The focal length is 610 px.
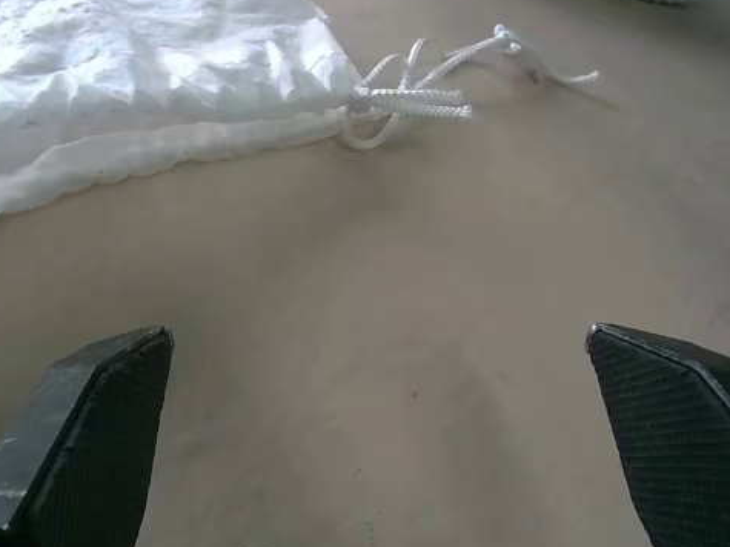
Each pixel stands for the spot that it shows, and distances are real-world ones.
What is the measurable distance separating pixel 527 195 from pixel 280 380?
0.320 feet

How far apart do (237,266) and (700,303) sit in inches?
5.08

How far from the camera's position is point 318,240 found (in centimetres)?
15.2

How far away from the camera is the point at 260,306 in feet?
0.450

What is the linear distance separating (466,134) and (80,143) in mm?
112

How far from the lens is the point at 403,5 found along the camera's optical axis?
8.98 inches

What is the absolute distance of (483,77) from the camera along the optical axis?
0.213 m

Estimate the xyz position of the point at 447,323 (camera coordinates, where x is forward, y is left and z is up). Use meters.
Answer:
(0.147, -0.020, -0.012)

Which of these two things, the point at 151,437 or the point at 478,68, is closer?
the point at 151,437

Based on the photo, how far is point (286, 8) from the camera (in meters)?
0.204

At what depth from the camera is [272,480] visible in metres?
0.113

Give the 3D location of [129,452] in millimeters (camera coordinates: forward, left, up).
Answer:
(84, 34, -26)

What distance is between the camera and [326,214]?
0.158 meters

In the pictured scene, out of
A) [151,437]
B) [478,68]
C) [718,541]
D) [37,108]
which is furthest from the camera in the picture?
[478,68]

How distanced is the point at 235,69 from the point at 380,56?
0.055 metres

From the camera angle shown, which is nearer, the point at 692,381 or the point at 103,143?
the point at 692,381

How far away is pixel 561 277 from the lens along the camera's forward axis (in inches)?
6.54

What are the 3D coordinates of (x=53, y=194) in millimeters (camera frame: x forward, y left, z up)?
(134, 71, 18)

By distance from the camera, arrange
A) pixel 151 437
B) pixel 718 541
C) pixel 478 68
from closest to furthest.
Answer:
pixel 718 541
pixel 151 437
pixel 478 68

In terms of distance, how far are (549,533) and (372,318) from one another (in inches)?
2.31

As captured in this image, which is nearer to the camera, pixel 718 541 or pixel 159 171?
pixel 718 541

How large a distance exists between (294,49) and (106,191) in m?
0.078

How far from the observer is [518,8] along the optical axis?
25.3cm
